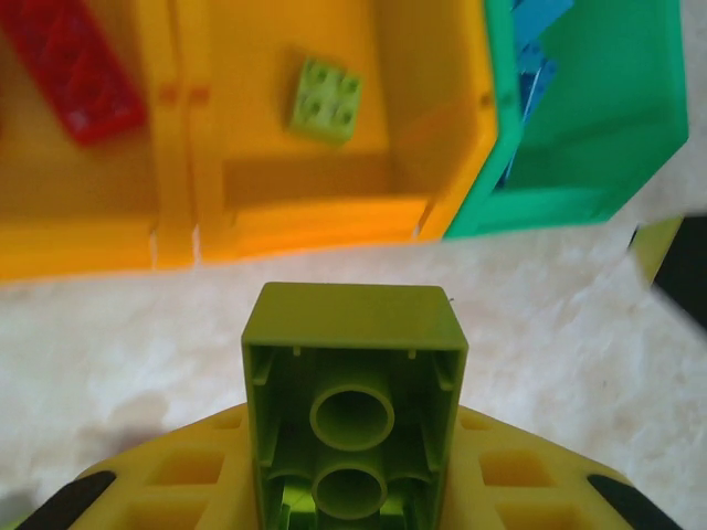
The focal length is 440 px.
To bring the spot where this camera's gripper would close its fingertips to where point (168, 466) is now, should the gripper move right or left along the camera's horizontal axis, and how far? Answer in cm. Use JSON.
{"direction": "left", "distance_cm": 3.0}

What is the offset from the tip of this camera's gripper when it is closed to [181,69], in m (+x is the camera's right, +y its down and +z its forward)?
(-0.053, -0.098, 0.043)

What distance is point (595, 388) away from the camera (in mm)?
310

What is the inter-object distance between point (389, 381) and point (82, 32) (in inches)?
7.54

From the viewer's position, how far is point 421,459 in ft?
0.246

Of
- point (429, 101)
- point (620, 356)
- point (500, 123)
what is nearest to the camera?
point (500, 123)

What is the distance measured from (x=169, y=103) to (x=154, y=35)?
0.021 m

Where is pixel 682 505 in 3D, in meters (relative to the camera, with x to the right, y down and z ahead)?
(0.269, 0.189, 0.345)

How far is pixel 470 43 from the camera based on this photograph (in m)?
0.176

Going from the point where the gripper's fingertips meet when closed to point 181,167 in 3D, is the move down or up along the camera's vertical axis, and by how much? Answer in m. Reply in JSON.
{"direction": "up", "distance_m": 0.068}

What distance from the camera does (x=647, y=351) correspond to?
328mm

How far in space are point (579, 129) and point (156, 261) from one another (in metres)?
0.253

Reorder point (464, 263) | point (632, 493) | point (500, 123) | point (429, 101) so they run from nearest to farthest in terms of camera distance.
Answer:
point (632, 493), point (500, 123), point (429, 101), point (464, 263)

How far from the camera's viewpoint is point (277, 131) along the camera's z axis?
224 mm

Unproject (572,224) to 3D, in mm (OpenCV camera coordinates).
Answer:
(134, -26, 256)

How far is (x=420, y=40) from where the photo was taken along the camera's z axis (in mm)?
203

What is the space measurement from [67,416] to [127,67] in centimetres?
16.1

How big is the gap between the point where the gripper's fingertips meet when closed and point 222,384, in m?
0.143

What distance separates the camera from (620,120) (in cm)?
24.3

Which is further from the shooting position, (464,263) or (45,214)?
(464,263)

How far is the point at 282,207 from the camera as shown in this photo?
0.599 ft

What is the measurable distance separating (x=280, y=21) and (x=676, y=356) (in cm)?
37.4

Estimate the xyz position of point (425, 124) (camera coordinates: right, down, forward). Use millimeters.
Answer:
(38, -69, 208)

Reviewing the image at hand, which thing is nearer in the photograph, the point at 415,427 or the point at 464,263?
the point at 415,427

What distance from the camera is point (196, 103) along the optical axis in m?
0.139

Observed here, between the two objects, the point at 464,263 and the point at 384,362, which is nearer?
the point at 384,362

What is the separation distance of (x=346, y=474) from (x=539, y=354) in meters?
0.248
